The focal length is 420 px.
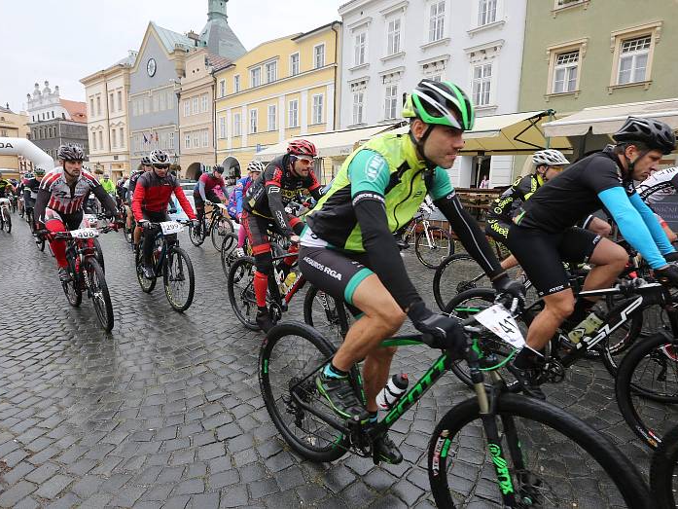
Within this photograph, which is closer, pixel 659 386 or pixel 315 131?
pixel 659 386

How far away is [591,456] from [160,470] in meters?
2.32

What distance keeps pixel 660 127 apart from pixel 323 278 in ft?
8.29

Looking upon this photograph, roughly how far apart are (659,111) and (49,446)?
33.3 ft

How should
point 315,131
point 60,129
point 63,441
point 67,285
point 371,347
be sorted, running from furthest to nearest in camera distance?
point 60,129
point 315,131
point 67,285
point 63,441
point 371,347

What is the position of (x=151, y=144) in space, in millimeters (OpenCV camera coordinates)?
(-20696, -12134, 47196)

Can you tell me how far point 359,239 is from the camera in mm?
2372

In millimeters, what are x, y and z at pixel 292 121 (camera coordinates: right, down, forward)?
(-3211, -9204, 29380)

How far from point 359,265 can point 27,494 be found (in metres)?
2.25

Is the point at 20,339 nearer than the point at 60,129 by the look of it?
Yes

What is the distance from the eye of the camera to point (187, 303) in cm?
564

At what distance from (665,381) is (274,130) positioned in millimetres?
30825

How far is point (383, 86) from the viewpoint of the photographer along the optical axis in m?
22.6

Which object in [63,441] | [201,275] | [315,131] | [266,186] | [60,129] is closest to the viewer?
[63,441]

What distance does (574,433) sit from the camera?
59.4 inches

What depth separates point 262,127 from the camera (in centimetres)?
3244

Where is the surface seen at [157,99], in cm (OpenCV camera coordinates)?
(-1968, -1675, 4631)

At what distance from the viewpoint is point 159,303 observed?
6.16 meters

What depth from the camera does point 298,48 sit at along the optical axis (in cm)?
2815

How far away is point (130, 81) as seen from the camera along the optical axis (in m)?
51.2

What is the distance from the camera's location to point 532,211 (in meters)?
3.30

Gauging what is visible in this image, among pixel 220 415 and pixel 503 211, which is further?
pixel 503 211

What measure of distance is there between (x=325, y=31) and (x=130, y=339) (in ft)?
83.3
